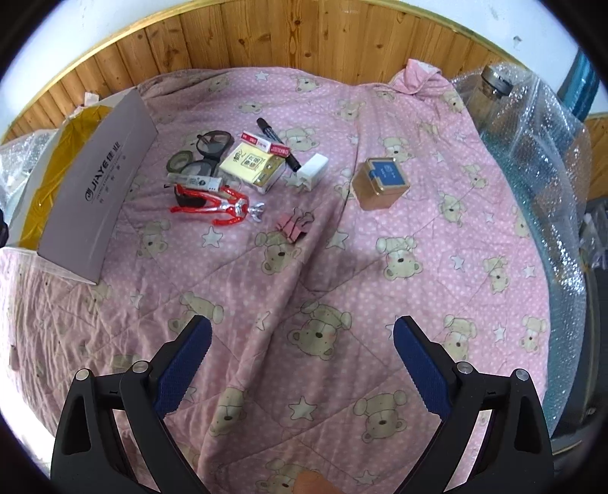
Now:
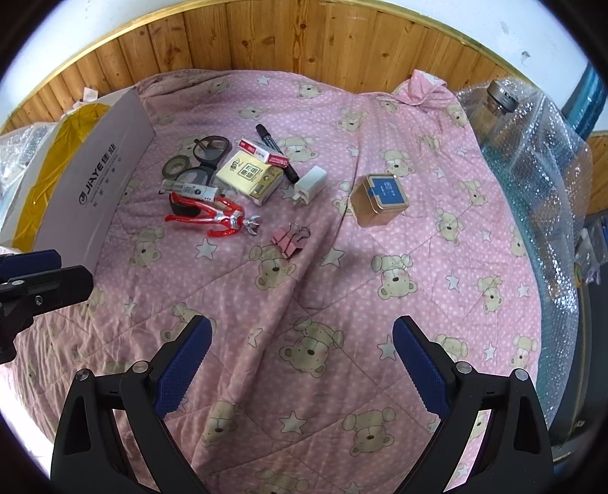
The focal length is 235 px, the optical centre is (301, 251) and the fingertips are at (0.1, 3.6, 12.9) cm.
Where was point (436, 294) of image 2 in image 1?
[441, 274]
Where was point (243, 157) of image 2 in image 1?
[246, 149]
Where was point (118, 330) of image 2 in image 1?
[126, 323]
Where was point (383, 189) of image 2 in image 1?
[384, 171]
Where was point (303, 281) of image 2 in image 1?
[309, 264]
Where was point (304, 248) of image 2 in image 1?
[309, 232]
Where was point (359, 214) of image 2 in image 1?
[361, 198]
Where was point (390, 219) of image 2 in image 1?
[393, 202]
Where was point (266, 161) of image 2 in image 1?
[268, 151]
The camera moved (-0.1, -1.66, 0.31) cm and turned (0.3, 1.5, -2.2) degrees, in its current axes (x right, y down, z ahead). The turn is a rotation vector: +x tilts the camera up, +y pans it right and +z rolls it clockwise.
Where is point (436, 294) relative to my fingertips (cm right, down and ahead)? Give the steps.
In image 1: (441, 274)
Lens distortion: too large to triangulate
Estimated depth ≈ 25.5 cm
Right of the camera ≈ 16.8 cm
Down from the camera ≈ 5.3 cm
From the fingertips = (right, down, depth) − fingertips = (16.8, 5.3, 25.5) − (0.1, 3.6, 12.9) = (16.7, 1.7, 12.6) cm
Would the fingertips close on that exact spot? no
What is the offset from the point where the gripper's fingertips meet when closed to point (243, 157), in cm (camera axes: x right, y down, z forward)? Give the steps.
In image 1: (246, 149)
Lens distortion: small
Without the rotation = (246, 149) rotated by (-0.3, -1.5, 2.2) degrees = (244, 148)
Shift in y = 148 − 157 = -9 px, too small to triangulate
Estimated depth ≈ 29.1 cm
Right of the camera ≈ -7.7 cm
Down from the camera ≈ -12.6 cm
From the fingertips = (right, down, depth) − fingertips = (-7.7, -12.6, 29.1) − (0.1, 3.6, 12.9) = (-7.8, -16.2, 16.2) cm
Would the fingertips close on that exact spot? no
